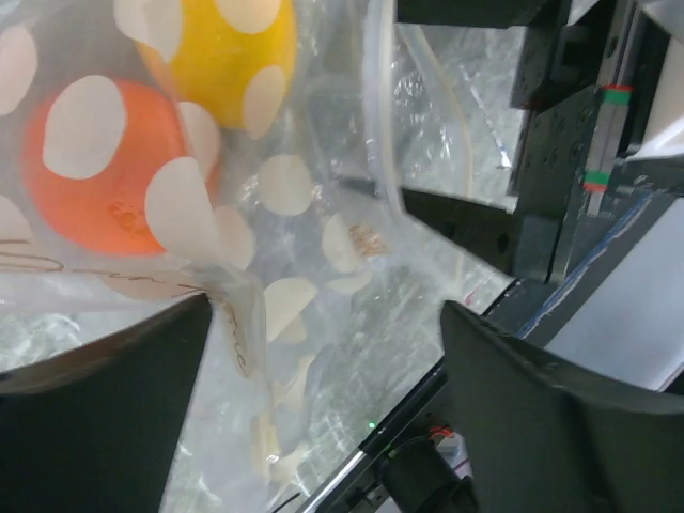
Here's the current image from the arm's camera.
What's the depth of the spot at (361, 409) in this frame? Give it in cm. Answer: 37.6
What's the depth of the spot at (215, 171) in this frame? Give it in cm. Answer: 21.5
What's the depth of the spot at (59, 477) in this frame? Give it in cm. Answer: 7.5
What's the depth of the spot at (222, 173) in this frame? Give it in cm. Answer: 22.1
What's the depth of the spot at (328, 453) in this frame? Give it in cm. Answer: 38.1
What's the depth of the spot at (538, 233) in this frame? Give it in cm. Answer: 12.5
